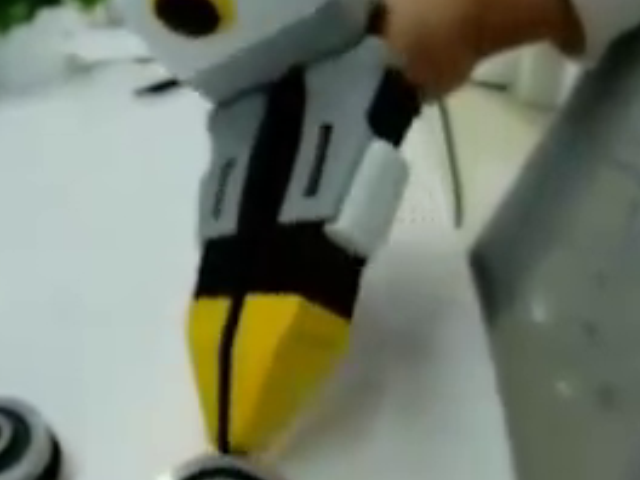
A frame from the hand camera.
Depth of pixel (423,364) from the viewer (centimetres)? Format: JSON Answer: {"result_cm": 20.8}
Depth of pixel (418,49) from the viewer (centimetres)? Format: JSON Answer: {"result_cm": 20.2}
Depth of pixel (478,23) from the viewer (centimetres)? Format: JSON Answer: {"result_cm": 21.8}
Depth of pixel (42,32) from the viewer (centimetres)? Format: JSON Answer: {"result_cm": 67.8}
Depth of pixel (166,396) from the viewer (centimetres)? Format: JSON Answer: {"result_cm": 17.7}
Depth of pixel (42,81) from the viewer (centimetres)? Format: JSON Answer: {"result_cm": 71.1}
